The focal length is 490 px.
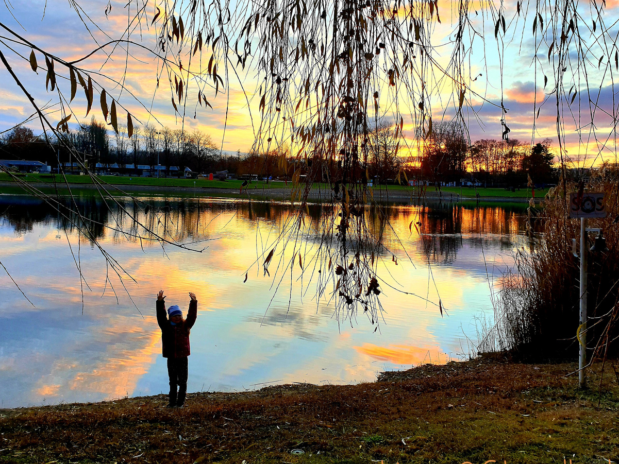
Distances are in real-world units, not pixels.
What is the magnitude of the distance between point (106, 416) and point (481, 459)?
4.04 m

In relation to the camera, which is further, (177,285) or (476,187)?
(177,285)

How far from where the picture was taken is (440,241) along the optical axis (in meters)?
24.7

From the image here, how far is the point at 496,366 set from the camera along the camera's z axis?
8871mm

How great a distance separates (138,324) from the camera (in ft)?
36.6

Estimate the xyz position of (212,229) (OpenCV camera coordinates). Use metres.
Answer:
(-5.47, -0.15, 27.57)

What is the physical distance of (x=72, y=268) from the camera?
1649 cm

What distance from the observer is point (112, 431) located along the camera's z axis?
205 inches

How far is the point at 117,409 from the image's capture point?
20.9 feet

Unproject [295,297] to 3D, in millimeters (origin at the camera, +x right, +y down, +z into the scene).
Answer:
(-423, 1914, 14370)

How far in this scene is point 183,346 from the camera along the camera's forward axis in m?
6.68

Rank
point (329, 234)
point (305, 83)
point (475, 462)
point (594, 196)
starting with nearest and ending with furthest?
1. point (305, 83)
2. point (329, 234)
3. point (475, 462)
4. point (594, 196)

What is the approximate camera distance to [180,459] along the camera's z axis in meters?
4.56

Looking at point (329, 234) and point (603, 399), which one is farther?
point (603, 399)

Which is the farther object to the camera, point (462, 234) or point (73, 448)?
point (462, 234)

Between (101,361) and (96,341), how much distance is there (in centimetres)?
96

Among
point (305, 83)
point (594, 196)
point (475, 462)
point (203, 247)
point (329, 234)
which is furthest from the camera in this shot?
point (203, 247)

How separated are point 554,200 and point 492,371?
3.89 metres

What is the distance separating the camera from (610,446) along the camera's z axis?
4.58m

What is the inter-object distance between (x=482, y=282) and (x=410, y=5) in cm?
1475

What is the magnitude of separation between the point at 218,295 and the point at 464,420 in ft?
30.2

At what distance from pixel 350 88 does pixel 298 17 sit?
19.0 inches

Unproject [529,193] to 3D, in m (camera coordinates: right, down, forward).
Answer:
(1.89, -0.33, 4.29)
